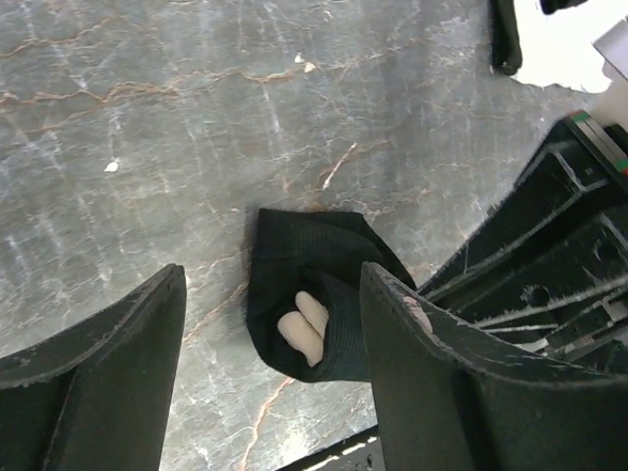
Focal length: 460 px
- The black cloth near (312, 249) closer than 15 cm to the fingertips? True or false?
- true
